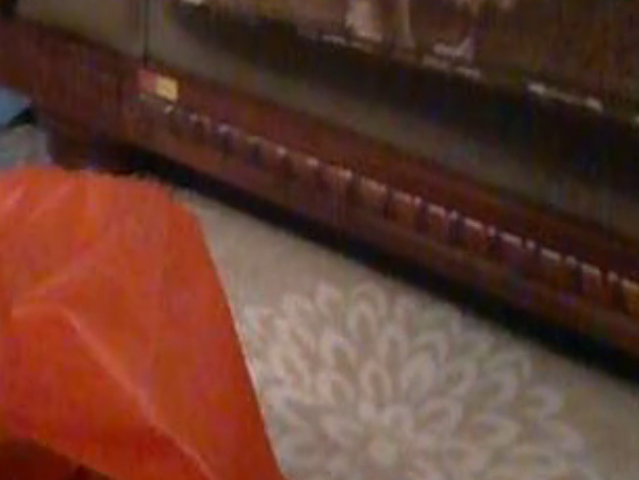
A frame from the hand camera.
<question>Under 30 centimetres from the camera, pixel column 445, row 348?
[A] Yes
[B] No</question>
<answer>[B] No</answer>
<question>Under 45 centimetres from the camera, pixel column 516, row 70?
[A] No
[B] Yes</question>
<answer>[A] No</answer>
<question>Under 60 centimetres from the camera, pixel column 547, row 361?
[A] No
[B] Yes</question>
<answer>[A] No</answer>
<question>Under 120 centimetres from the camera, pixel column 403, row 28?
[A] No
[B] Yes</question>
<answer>[B] Yes</answer>
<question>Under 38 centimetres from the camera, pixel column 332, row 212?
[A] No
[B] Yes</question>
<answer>[A] No</answer>
